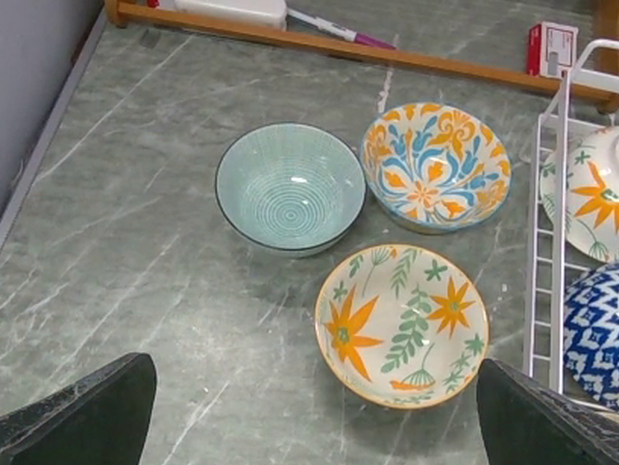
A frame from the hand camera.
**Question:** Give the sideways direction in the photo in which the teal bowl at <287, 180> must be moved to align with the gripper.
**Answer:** right

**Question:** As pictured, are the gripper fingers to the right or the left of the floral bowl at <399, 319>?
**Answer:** left

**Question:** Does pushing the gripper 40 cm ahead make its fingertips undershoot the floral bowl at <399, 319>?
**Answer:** No.

